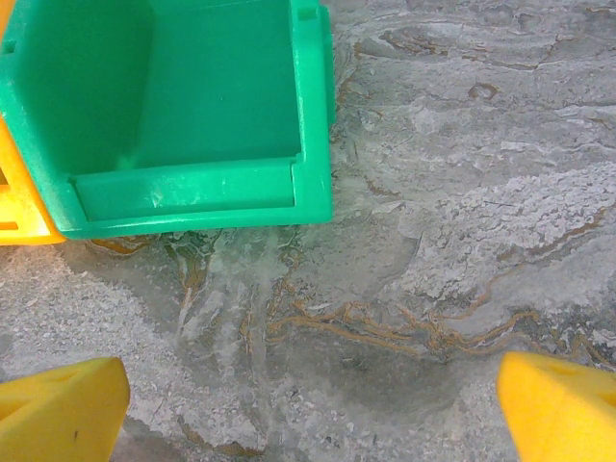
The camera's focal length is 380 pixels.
Prompt: How far do you reckon the surface at x=147, y=297 is from the green bin near x=192, y=106? A rough figure will do. Say it as you would aloud.
Response: One hundred twelve millimetres

Prompt: How far do you reckon the surface at x=141, y=18 is from the surface at x=218, y=340? A rough figure will do. Say it as you would aloud.
Response: Two hundred one millimetres

Prompt: How far do you reckon the surface at x=57, y=346 is from the surface at x=166, y=287? A rough figure will do. Say it as you would aloud.
Response: Fifty-nine millimetres

Prompt: How far do you reckon the surface at x=436, y=141 is from the surface at x=218, y=354? A rough figure will do. Say it as you would aloud.
Response: One hundred fifty millimetres

Prompt: What's farther from the viewpoint: the surface at x=218, y=340 or the green bin near x=192, y=106?
Response: The green bin near x=192, y=106

